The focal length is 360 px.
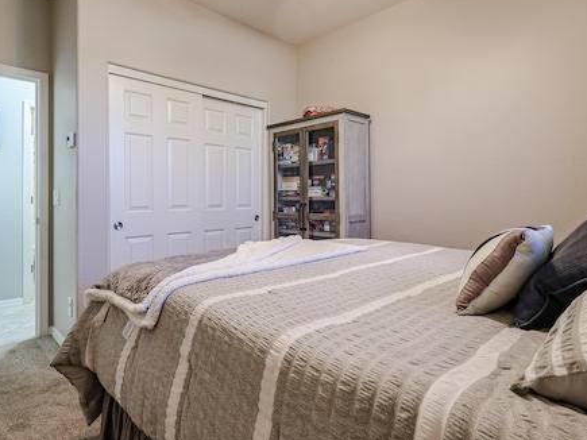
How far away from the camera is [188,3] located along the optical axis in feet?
9.83

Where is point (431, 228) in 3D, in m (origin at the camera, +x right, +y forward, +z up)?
(1.11, 2.93, -0.07)

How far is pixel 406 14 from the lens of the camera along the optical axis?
9.78 ft

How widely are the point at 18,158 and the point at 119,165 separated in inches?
73.6

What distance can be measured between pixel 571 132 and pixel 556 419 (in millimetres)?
2403

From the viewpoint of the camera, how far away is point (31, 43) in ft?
9.09

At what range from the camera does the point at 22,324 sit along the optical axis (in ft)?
10.4

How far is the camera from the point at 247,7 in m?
3.10

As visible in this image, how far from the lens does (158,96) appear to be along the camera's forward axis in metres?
2.88

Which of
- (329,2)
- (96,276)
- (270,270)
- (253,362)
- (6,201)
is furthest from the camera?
(6,201)

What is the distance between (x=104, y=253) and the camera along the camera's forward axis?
2.59 m

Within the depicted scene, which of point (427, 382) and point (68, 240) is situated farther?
point (68, 240)

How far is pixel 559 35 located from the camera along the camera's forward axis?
228cm

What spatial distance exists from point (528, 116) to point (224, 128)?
2.43 m

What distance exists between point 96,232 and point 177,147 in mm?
932

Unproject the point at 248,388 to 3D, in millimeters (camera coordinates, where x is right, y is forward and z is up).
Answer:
(-93, 774, -349)

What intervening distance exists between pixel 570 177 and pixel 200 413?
2.52 meters

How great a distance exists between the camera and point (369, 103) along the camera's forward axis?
3.27 metres

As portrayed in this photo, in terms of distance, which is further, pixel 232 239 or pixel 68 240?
pixel 232 239

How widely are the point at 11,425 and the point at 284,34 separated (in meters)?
3.62

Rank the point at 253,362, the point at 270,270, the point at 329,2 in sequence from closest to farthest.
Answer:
the point at 253,362, the point at 270,270, the point at 329,2

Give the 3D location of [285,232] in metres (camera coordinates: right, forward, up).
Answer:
(-0.08, 3.57, -0.12)

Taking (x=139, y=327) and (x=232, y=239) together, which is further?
(x=232, y=239)
